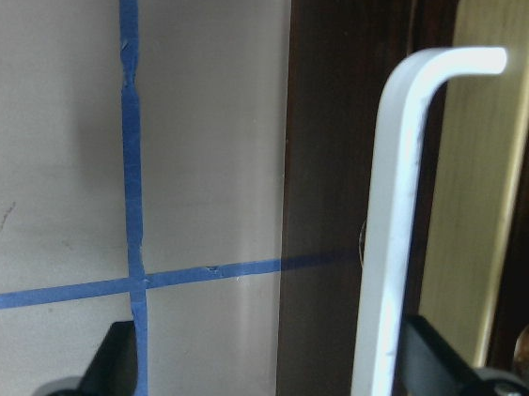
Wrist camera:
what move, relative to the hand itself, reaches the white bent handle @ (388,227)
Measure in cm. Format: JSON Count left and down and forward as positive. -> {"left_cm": -3.7, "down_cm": -4.3, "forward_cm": -2.0}
